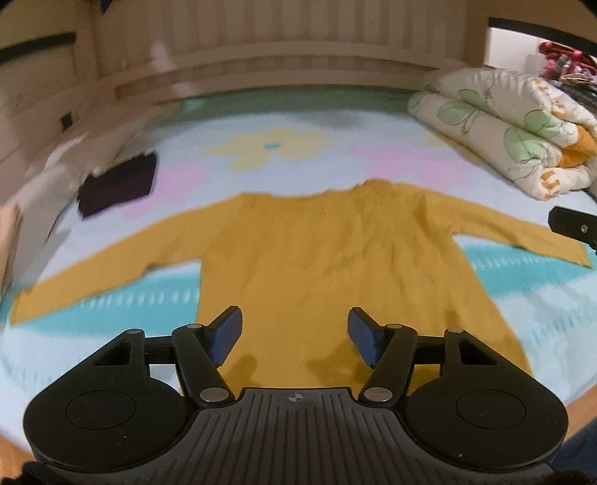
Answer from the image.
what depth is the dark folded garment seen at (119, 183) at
21.3 in

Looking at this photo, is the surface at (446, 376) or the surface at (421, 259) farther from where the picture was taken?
the surface at (421, 259)

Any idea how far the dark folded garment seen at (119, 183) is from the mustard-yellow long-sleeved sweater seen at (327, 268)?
20.7 in

